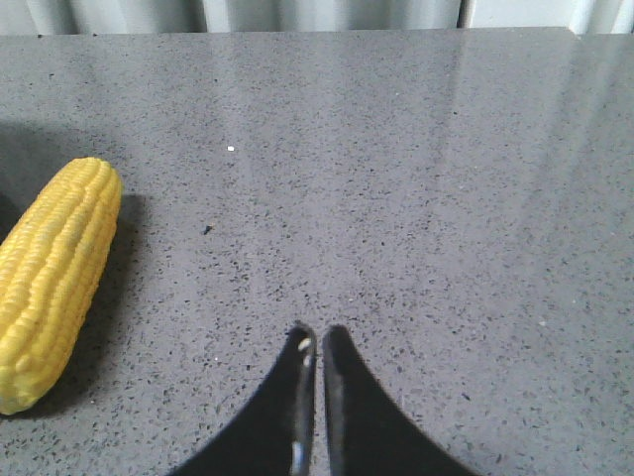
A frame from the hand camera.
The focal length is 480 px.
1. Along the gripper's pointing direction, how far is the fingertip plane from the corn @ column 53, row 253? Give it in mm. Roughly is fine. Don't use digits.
One hundred twenty-two millimetres.
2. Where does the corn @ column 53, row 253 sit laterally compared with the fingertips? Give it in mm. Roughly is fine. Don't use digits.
One hundred twenty-nine millimetres left.
